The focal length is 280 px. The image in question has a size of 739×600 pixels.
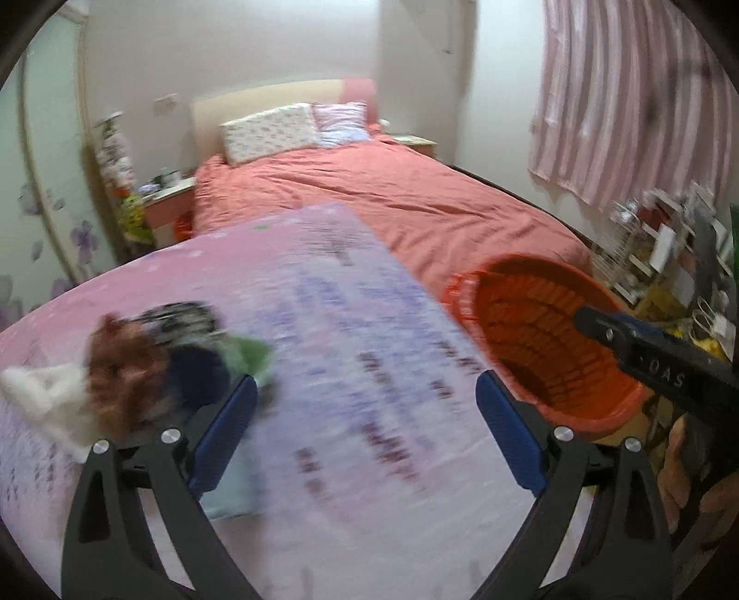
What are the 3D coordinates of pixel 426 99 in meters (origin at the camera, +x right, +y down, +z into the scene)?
(0.566, -1.988, 2.246)

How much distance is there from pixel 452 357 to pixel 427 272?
0.520 metres

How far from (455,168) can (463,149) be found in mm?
264

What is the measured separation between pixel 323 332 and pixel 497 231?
2.910ft

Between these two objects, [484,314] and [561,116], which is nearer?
[484,314]

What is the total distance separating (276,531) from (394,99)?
2839mm

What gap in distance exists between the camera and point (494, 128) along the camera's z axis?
2.258 metres

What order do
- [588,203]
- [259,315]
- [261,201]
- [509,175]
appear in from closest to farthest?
1. [259,315]
2. [261,201]
3. [588,203]
4. [509,175]

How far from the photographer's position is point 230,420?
0.261ft

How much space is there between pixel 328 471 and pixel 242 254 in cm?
29.7

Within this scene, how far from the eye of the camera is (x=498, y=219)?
3.296ft

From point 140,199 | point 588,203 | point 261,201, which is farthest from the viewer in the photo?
point 588,203

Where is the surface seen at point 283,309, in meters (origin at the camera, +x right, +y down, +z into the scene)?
(-0.086, 0.008, 0.280)

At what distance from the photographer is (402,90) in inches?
82.07

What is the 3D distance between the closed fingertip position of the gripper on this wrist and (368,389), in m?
0.092

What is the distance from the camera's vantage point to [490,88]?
203.5 centimetres

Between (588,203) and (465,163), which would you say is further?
(465,163)

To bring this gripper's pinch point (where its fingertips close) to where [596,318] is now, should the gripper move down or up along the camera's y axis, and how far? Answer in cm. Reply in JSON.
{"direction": "up", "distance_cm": 2.4}

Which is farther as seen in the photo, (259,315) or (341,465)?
(259,315)

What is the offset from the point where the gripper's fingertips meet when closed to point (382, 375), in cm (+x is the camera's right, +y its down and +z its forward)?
(1.2, 2.6, 9.5)

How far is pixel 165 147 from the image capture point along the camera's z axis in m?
1.458

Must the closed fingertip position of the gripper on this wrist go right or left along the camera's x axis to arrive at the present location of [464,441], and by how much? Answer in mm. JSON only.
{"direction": "right", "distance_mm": 71}

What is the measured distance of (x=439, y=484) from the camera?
159 millimetres

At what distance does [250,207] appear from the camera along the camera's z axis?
3.557 ft

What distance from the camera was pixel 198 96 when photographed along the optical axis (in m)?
1.368

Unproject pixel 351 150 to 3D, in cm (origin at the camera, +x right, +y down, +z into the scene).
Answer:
(-11.5, -102.9, 174.5)

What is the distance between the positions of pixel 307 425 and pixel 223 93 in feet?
7.487
